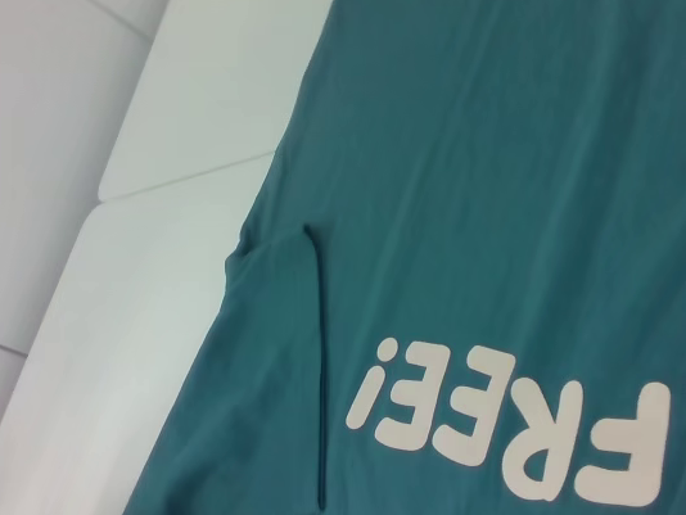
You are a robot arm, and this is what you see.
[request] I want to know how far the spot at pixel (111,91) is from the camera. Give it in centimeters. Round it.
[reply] Depth: 90 cm.
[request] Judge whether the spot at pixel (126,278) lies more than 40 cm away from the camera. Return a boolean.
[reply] true
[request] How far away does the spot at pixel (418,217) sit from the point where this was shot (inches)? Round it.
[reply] It's 17 in away.
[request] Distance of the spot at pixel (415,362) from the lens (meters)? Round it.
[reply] Maybe 0.40 m.
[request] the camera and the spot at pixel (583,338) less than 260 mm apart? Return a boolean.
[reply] false
